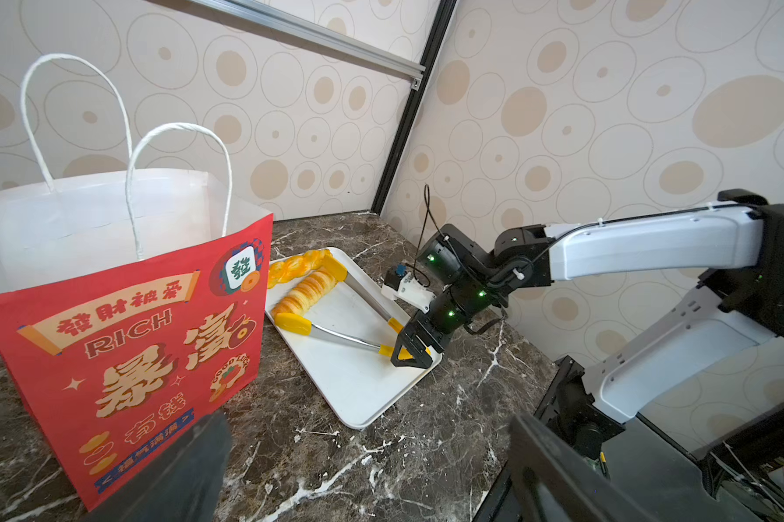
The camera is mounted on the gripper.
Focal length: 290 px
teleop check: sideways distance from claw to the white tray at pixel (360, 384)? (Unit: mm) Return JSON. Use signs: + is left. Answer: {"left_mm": 12}
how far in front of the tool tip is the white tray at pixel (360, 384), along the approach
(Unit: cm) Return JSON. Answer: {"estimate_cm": 29.6}
